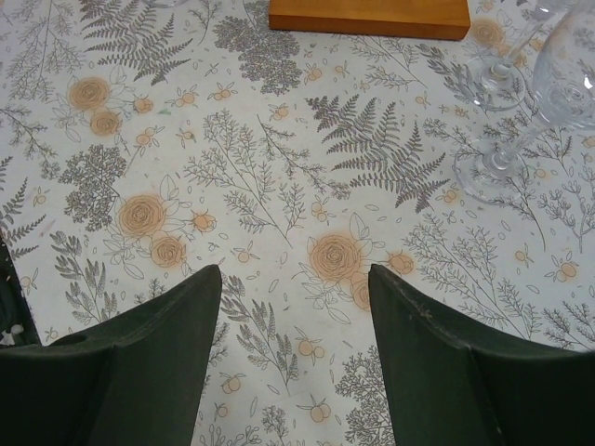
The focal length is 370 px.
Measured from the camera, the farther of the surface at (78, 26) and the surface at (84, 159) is the surface at (78, 26).
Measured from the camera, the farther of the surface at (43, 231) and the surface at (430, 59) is the surface at (430, 59).
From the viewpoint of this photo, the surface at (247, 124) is three hundred fifty-one millimetres away.
